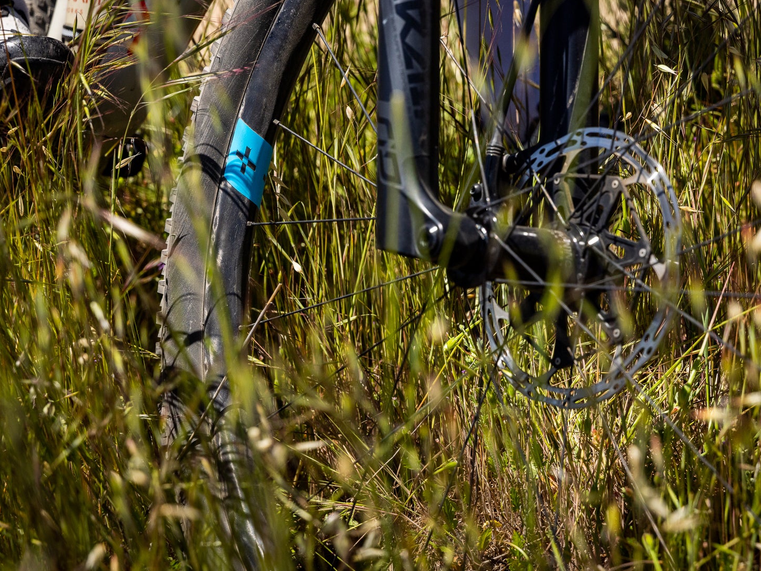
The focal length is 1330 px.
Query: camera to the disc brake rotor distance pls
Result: about 38.8 inches
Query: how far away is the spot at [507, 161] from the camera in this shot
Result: about 39.0 inches
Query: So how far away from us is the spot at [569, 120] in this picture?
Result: about 38.8 inches
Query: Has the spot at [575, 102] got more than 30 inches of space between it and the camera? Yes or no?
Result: yes
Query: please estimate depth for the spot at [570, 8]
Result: about 38.7 inches
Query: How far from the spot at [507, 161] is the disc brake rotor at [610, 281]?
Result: about 4.6 inches
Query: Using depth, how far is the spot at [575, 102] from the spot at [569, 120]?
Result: about 0.6 inches
